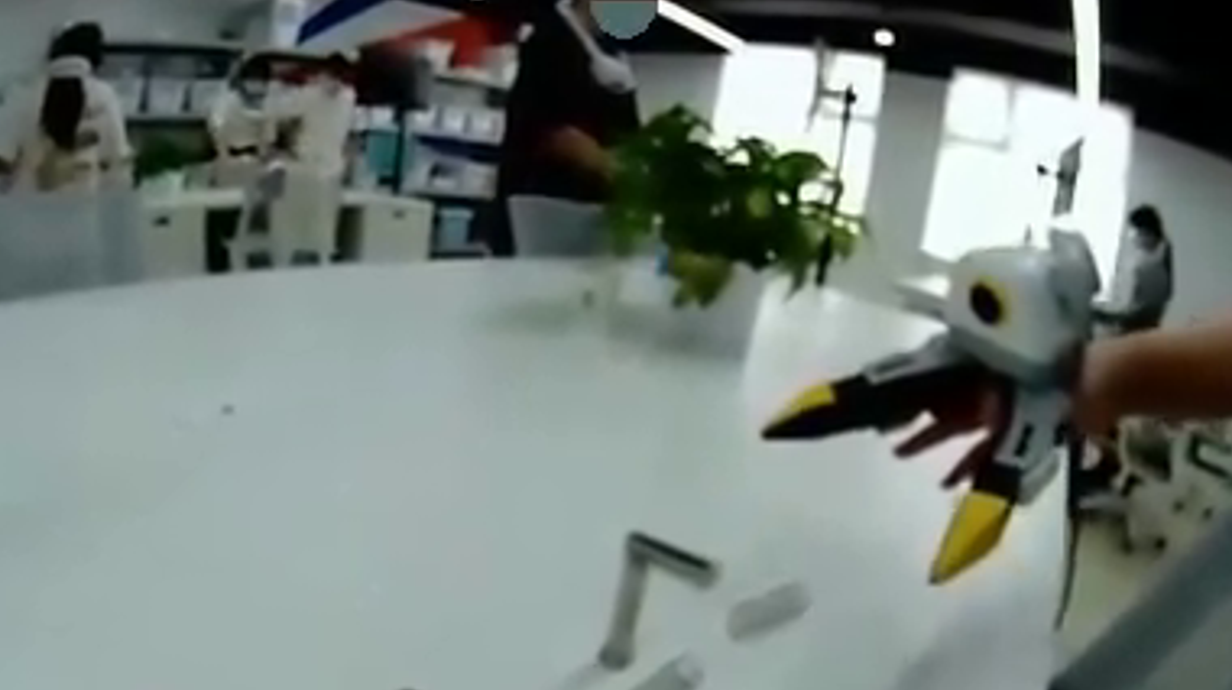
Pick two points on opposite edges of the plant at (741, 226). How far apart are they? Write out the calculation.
True size ≈ 30.3 cm
Endpoints: (615, 181), (820, 255)
Size in the image = √((820 − 615)² + (255 − 181)²) = 218 px
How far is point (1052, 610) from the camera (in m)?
0.39
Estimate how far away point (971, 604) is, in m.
0.39
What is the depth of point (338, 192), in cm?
274.2
